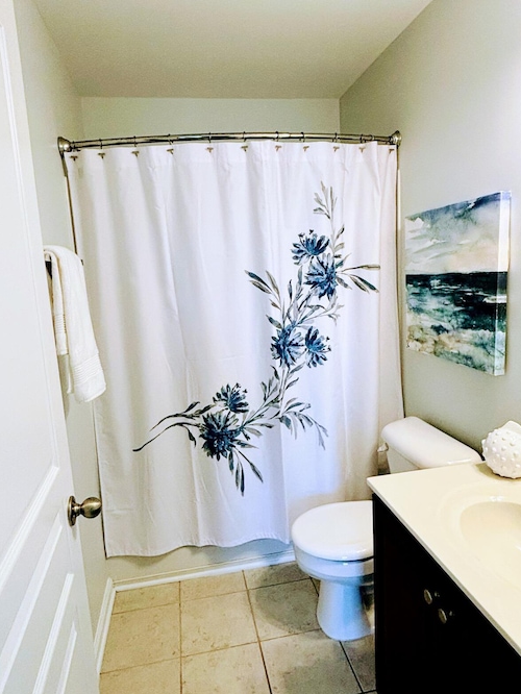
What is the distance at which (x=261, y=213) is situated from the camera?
182 centimetres

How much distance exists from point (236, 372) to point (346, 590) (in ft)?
3.29

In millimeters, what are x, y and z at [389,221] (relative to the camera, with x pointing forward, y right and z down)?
(1959, 607, -594)

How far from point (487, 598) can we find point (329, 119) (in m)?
2.51

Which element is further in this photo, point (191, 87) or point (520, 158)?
point (191, 87)

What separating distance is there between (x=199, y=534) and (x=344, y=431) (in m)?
0.85

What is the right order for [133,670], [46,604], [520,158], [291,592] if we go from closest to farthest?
[46,604], [520,158], [133,670], [291,592]

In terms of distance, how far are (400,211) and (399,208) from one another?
0.04 ft

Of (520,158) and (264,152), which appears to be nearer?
(520,158)

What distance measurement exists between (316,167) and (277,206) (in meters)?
0.25

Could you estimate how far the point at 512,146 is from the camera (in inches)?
50.8

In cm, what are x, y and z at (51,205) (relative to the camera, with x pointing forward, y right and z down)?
(152, -76, -52)

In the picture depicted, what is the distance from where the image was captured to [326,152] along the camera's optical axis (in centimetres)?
186

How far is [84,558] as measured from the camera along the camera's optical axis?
1612 millimetres

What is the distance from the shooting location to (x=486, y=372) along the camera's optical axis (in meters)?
1.45

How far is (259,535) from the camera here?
2094mm

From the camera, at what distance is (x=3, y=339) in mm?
665

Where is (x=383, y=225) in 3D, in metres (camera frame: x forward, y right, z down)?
(1.96, 0.58, -0.57)

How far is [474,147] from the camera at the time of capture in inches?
56.6

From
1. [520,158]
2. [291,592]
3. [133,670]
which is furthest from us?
[291,592]

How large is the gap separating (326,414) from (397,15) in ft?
5.57

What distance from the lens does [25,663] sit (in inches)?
25.1
